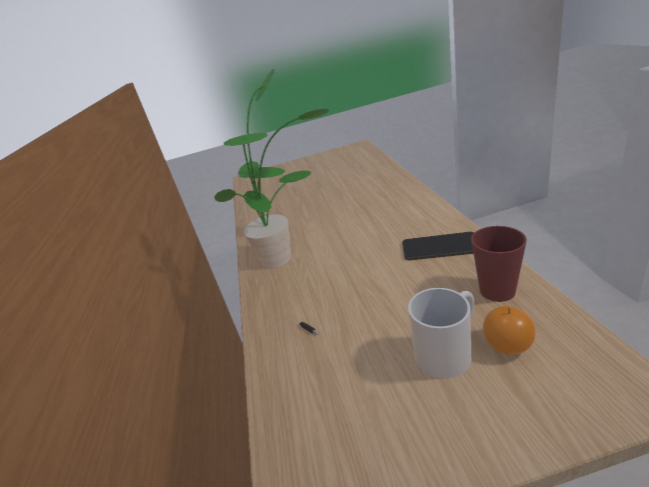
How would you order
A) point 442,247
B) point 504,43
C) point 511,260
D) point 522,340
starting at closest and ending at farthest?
point 522,340, point 511,260, point 442,247, point 504,43

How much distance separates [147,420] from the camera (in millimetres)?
706

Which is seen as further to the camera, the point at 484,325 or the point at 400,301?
the point at 400,301

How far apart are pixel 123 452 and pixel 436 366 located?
1.589ft

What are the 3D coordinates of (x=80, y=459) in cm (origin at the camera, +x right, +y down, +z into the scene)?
(-30.9, 27.3, 49.9)

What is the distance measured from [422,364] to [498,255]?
19.7cm

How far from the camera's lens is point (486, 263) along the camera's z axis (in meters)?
0.622

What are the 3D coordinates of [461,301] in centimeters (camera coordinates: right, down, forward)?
(18.8, 7.9, 55.6)

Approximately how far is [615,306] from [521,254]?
53.15 inches

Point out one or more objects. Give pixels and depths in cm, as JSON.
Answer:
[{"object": "mug", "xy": [443, 342], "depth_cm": 52.4}, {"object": "cup", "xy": [498, 265], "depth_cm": 61.3}, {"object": "phone", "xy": [437, 246], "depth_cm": 80.8}]

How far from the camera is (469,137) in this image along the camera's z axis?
6.857ft

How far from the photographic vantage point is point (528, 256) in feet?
6.504

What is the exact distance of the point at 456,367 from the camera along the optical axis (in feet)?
1.807

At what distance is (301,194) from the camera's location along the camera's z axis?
1.181m

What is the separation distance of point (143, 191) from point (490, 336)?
894 millimetres

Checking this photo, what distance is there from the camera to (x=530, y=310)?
633 mm

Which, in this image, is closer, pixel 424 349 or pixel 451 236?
pixel 424 349

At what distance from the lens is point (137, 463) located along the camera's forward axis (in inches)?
24.92
